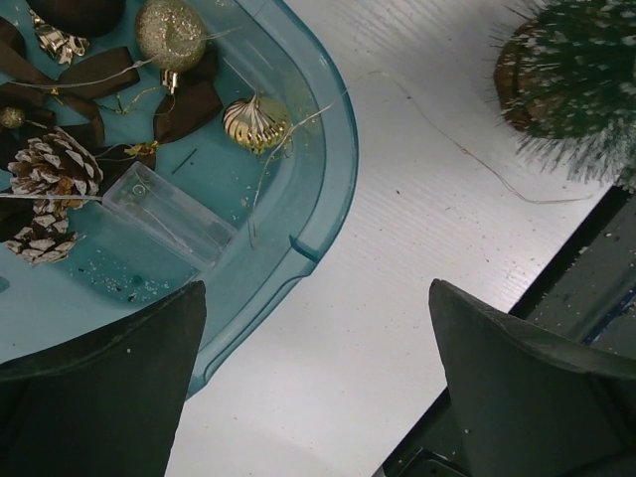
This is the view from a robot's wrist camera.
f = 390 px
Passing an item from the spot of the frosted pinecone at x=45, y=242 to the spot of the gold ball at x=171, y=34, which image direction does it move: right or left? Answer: right
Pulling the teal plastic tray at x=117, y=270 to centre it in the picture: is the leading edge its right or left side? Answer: right
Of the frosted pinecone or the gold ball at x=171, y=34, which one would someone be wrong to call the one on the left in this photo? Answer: the gold ball
